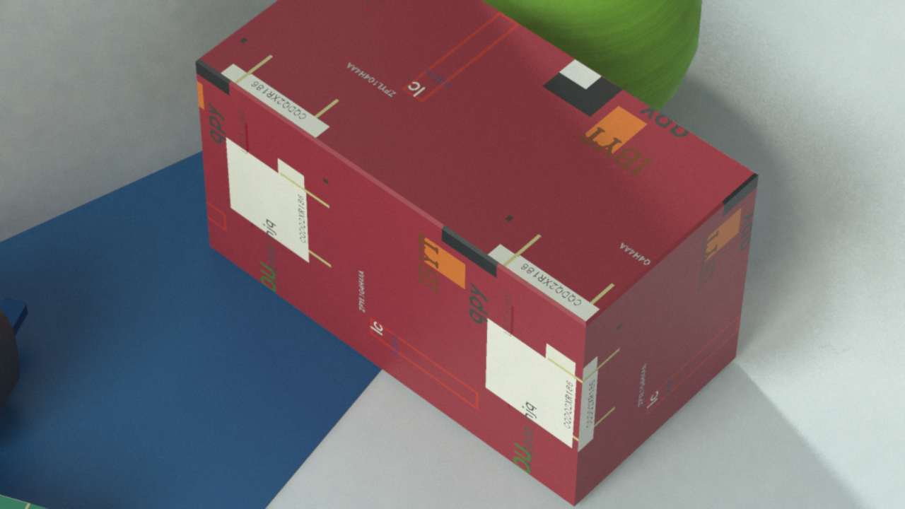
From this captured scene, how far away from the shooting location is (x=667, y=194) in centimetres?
73.5

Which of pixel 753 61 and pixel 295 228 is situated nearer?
pixel 295 228

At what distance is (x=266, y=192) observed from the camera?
778mm

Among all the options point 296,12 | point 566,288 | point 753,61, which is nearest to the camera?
point 566,288

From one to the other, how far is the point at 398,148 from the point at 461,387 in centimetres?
6.5

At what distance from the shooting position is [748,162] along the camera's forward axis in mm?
842

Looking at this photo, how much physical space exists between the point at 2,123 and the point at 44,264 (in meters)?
0.04

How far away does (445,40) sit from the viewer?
0.77 m

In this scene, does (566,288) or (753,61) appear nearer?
(566,288)

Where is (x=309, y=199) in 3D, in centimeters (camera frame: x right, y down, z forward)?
(-3.6, -1.4, 76.5)

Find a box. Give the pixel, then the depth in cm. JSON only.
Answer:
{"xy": [479, 220], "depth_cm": 72.9}

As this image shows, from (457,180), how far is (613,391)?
6.4 cm

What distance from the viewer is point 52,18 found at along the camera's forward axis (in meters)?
0.77

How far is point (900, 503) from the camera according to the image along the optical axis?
76.6cm

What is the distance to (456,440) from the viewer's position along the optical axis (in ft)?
2.55

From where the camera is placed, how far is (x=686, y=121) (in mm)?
851

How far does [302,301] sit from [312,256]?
2.2 centimetres

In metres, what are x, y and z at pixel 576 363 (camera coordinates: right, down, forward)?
(0.029, 0.026, 0.721)
